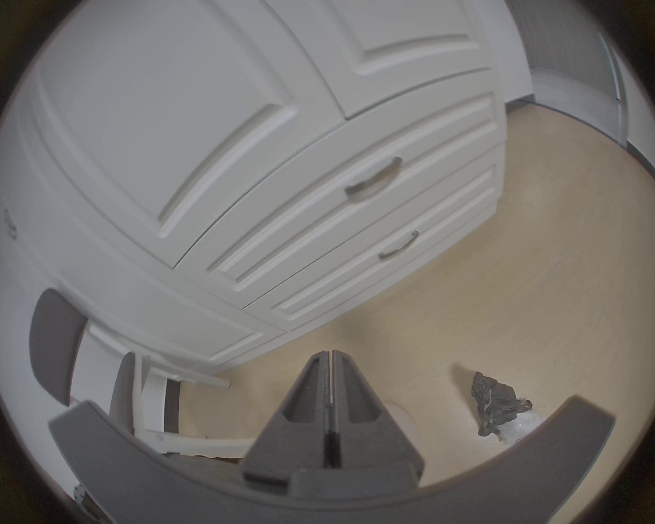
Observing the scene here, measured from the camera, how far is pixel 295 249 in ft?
1.082

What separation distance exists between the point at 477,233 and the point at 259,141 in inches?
24.76

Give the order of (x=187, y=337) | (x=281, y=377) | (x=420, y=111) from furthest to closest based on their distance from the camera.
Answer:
1. (x=281, y=377)
2. (x=187, y=337)
3. (x=420, y=111)

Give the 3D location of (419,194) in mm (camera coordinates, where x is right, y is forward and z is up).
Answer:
(186, 320, 135)

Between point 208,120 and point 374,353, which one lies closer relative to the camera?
point 208,120

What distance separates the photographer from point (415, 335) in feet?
1.341

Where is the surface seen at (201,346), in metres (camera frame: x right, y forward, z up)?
(-0.415, 0.471, -0.277)

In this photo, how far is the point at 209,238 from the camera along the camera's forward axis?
263 millimetres

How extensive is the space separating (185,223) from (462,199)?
1.908 feet

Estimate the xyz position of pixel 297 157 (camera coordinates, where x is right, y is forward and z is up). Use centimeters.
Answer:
(-4.2, 22.5, 14.7)

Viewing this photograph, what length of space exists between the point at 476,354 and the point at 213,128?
639 mm

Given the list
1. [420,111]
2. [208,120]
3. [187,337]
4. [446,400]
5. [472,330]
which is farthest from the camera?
[187,337]

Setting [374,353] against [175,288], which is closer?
[175,288]

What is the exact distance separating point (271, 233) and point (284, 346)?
467mm

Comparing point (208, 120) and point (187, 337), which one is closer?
point (208, 120)

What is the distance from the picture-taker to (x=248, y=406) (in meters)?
0.504

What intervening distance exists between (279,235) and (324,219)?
82 mm

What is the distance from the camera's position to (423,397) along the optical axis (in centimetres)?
31.4

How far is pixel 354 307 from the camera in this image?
0.544 metres

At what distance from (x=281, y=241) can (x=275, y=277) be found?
0.091 metres

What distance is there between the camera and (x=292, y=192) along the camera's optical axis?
0.257 m

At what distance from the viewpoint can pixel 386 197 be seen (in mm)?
306

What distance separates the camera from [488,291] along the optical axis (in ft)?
1.182
